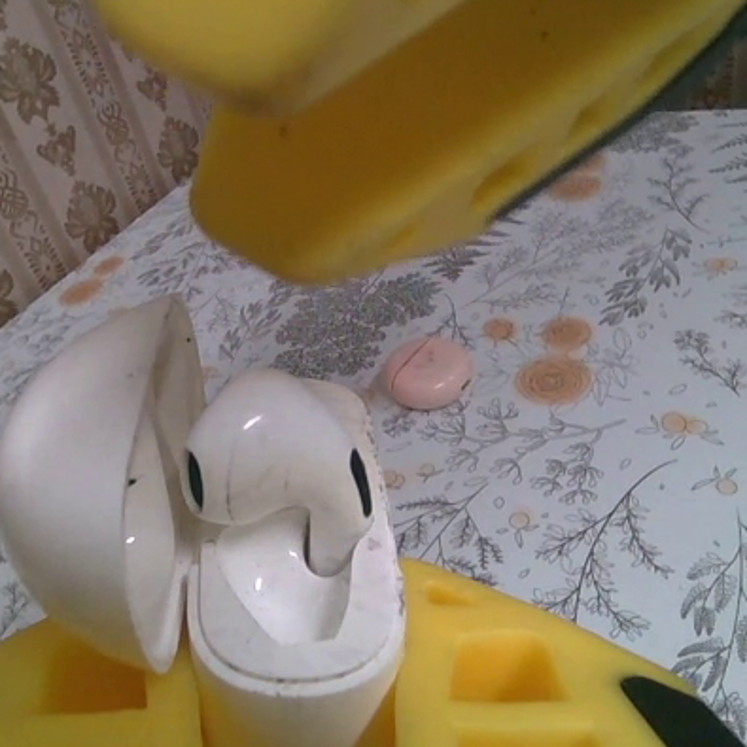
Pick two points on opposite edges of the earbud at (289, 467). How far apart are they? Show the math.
Actual span ≈ 2.0 cm
Opposite edges: (197, 423), (371, 507)
Span in pixels = √((371 - 197)² + (507 - 423)²) = 193 px
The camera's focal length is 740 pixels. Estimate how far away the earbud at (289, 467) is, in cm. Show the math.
Distance = focal length × actual span / span in pixels = 740 × 2.0 / 193 = 7.7 cm
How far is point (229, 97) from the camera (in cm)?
4.0
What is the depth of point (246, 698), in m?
0.067
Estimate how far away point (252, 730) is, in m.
0.069
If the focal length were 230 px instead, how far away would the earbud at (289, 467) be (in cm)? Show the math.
Distance = focal length × actual span / span in pixels = 230 × 2.0 / 193 = 2.4 cm
